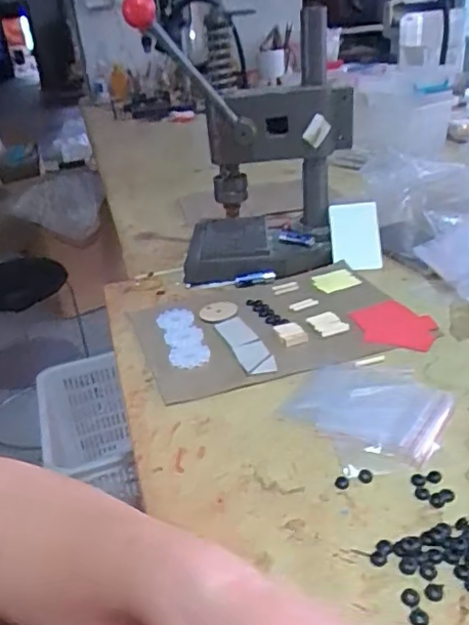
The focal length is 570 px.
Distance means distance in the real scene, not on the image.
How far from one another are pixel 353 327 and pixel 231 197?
256mm

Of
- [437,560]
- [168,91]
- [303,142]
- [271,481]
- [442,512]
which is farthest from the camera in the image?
[168,91]

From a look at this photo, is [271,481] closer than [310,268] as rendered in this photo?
Yes

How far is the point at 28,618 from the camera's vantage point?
10.08 inches

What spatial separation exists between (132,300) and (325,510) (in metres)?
0.402

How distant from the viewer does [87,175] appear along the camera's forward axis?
204.6 cm

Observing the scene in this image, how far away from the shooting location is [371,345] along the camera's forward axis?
0.557 metres

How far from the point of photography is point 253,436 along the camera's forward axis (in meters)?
0.446

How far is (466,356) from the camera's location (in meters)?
0.532

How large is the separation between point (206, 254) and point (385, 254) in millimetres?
235

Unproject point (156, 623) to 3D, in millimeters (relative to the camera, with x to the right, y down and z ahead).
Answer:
(-26, 103, 186)

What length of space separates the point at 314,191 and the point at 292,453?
451 millimetres

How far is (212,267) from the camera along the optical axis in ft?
2.386

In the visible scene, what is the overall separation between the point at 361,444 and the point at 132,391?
21.1 centimetres

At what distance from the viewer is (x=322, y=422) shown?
0.447m

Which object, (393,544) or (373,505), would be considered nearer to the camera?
(393,544)

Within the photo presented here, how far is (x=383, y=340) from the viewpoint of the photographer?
560 mm

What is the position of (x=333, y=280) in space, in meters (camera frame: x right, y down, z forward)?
(0.120, -0.039, 0.699)

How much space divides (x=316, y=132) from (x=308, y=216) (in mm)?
130

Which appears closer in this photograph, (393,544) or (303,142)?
(393,544)

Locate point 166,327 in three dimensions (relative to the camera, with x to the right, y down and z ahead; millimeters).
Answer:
(-74, 16, 619)

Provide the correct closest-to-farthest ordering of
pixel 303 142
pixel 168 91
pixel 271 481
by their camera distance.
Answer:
pixel 271 481
pixel 303 142
pixel 168 91

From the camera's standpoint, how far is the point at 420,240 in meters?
0.749
